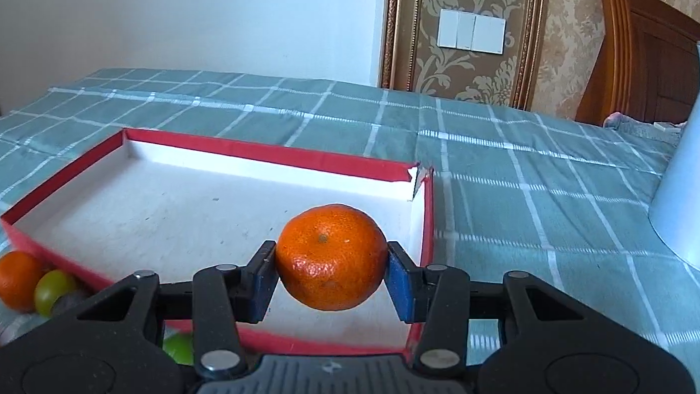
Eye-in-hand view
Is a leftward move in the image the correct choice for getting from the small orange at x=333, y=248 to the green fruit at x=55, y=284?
yes
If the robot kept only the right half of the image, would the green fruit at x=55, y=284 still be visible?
no
